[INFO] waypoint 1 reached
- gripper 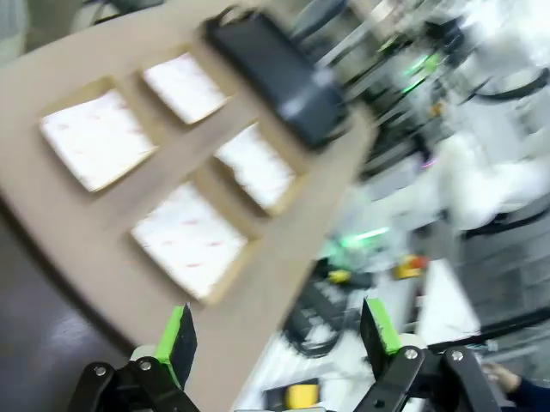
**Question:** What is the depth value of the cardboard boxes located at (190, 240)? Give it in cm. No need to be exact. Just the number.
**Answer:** 42

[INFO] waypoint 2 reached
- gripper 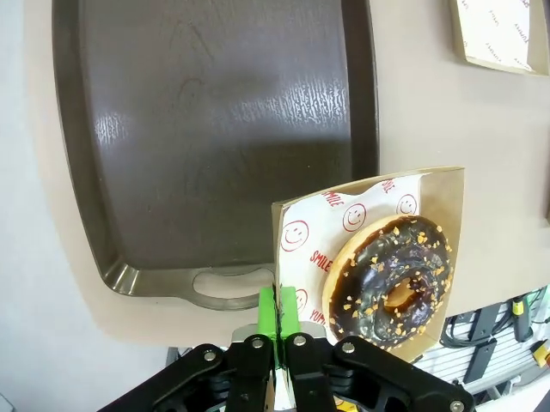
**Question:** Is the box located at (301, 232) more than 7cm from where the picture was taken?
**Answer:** Yes

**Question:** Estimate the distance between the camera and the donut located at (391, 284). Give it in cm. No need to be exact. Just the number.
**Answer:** 16

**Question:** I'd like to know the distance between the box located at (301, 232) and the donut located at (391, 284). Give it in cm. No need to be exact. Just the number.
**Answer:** 6

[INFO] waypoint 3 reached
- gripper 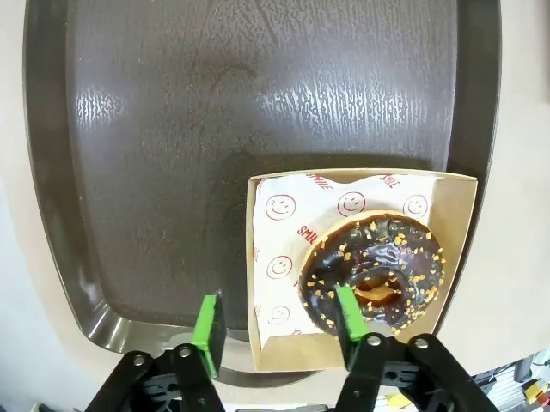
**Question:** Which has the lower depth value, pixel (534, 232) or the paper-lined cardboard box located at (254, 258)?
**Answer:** paper-lined cardboard box located at (254, 258)

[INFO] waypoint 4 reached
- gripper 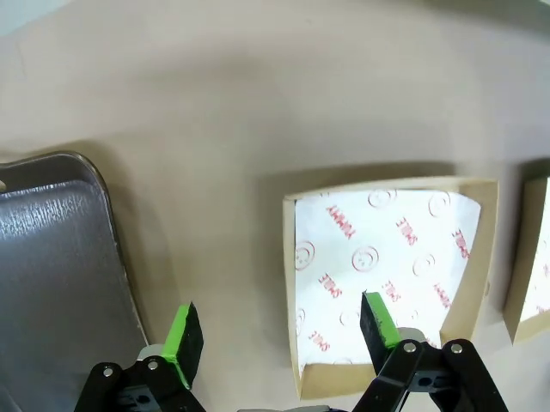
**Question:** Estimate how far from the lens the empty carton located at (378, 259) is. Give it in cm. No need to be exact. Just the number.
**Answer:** 19

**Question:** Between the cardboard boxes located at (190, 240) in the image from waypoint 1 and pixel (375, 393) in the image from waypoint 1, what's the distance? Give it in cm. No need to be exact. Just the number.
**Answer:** 37

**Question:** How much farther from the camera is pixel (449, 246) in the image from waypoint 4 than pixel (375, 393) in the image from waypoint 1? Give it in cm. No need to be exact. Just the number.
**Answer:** 12

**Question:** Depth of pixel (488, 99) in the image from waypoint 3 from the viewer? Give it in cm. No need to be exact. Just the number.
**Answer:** 15

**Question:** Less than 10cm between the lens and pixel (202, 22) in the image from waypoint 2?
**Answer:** No

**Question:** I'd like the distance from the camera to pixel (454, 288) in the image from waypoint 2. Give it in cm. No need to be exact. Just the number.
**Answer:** 34

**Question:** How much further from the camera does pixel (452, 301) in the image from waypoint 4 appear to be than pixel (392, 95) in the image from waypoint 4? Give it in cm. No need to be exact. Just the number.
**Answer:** 4

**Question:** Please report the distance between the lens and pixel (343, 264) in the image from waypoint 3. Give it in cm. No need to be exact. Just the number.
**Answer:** 17

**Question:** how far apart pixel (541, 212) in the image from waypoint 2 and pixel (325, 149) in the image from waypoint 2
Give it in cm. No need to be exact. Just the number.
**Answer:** 32

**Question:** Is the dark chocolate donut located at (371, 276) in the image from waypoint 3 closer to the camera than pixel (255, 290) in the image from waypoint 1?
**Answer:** Yes

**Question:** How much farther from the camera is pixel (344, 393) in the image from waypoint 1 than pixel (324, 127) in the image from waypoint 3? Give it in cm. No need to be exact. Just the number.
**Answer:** 47

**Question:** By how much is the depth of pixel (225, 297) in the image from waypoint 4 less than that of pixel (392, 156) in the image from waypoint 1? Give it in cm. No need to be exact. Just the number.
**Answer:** 205

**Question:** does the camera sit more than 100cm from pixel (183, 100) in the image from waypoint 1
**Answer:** No

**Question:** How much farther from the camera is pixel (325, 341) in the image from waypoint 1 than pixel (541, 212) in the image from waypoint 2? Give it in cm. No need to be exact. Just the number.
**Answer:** 37

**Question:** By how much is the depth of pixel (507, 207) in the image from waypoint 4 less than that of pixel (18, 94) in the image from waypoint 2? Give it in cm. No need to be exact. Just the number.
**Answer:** 6

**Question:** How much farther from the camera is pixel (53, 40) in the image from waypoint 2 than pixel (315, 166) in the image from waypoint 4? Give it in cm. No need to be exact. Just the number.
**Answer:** 4

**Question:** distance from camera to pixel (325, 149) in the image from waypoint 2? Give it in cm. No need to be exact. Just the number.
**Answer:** 28

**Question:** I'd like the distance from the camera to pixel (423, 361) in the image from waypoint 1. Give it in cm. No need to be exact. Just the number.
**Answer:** 9

